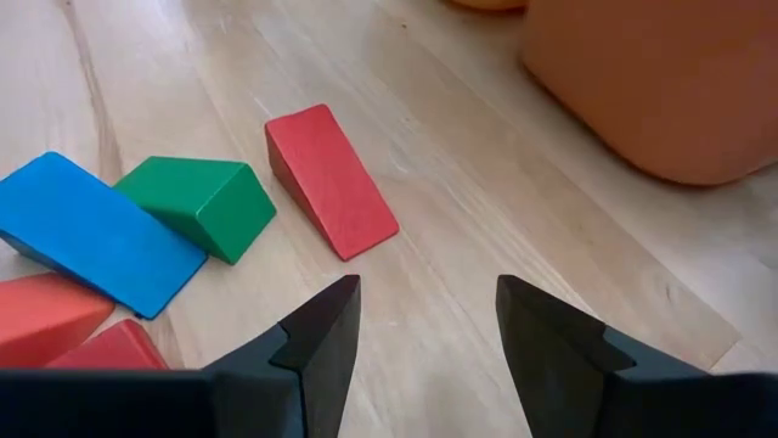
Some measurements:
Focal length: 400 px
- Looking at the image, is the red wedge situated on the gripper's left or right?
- Left
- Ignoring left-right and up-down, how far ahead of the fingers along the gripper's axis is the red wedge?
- 61 millimeters
